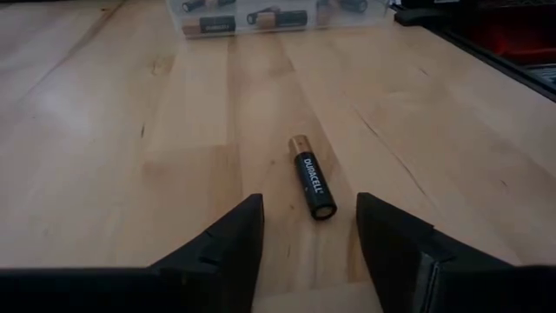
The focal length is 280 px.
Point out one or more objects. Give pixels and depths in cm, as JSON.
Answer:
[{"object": "black-and-copper battery", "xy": [312, 186], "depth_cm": 11.2}]

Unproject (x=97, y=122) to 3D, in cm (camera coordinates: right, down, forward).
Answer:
(-10.5, -2.1, 16.0)

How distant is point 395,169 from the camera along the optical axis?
0.427 feet

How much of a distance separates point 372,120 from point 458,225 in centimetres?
7.3

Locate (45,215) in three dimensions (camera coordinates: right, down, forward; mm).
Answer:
(-94, 23, 112)

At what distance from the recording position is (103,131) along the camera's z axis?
15.4 centimetres

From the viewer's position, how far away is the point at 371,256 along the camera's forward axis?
0.296ft

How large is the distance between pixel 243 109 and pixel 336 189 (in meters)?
0.08

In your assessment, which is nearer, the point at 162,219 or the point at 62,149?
the point at 162,219

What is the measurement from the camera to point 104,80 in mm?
199

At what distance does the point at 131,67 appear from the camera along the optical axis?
215mm

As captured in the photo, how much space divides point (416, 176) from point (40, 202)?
6.43 inches

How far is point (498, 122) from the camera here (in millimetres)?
158

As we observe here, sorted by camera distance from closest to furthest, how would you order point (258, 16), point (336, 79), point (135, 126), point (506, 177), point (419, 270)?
point (419, 270) → point (506, 177) → point (135, 126) → point (336, 79) → point (258, 16)

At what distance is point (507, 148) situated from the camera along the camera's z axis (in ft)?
0.46

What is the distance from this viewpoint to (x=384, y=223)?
8.0 cm

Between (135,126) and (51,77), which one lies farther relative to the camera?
(51,77)

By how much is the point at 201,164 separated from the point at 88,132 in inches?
2.88
